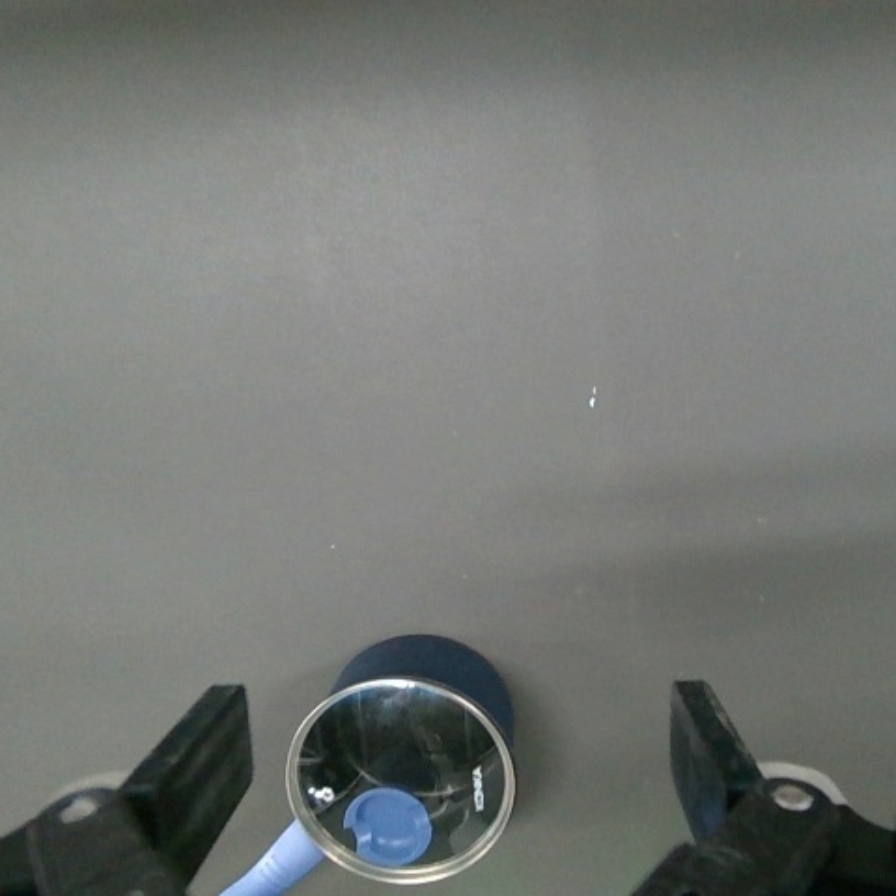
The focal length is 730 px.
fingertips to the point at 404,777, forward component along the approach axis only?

14.0 inches

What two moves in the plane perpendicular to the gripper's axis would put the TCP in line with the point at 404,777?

2.7 inches left, 8.2 inches down

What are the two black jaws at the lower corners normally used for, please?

Gripping and picking up objects.

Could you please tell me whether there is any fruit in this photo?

No, there isn't.

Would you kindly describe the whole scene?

A plain grey surface fills most of the view, with a few tiny white specks on it. Near the bottom edge is a dark blue, round container with a clear, metal-rimmed lid, a blue knob and a light blue handle. Two black gripper fingers reach in from the lower left and lower right corners.

